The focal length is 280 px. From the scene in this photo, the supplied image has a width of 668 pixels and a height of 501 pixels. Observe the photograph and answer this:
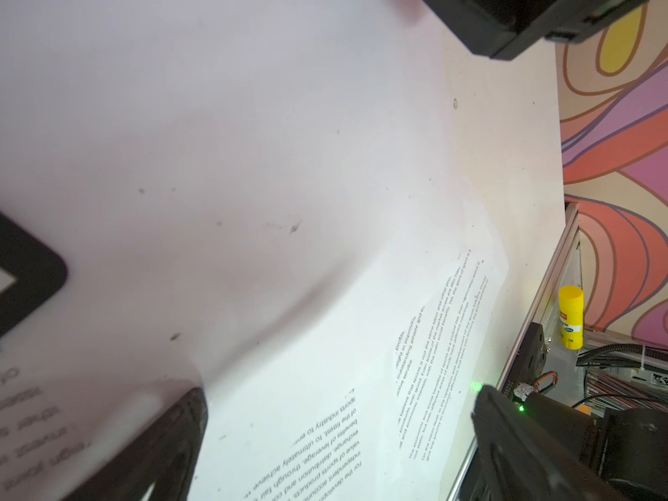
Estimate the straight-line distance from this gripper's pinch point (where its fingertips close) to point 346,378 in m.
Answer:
0.05

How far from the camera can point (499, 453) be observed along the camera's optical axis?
2.98 inches

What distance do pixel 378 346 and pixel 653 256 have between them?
49.5cm

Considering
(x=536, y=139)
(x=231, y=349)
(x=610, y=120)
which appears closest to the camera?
(x=231, y=349)

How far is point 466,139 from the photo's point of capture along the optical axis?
187mm

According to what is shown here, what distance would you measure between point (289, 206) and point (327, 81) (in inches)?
1.96

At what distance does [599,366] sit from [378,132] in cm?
66.4

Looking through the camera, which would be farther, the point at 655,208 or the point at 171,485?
the point at 655,208

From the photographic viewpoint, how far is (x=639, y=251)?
399 millimetres

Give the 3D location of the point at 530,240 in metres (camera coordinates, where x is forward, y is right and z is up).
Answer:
(0.295, 0.210, 0.010)

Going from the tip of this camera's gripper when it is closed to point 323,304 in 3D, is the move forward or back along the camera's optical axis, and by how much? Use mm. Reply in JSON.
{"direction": "forward", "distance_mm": 30}

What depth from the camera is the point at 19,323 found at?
68mm

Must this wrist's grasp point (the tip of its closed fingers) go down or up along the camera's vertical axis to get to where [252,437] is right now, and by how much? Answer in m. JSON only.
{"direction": "down", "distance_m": 0.019}

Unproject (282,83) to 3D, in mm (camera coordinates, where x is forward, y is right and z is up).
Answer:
(100, -18, 56)

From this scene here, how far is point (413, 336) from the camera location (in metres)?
0.17

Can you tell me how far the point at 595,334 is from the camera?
0.53 metres

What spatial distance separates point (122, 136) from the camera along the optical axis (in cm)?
7.5

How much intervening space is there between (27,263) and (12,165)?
21 mm

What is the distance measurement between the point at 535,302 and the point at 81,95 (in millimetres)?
413

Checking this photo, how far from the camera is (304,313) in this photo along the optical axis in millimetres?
120

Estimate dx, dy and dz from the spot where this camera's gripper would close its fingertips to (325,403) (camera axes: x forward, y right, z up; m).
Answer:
(0.039, -0.004, -0.018)

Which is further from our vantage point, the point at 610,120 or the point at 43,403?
the point at 610,120

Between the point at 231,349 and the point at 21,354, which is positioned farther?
the point at 231,349

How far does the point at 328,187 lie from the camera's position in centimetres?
11.8

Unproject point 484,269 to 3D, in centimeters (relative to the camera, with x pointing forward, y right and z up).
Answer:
(22.8, 12.4, -1.4)

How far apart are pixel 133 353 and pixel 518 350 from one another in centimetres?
35.3

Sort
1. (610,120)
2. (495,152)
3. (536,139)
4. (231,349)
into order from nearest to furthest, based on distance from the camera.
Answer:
(231,349)
(495,152)
(536,139)
(610,120)
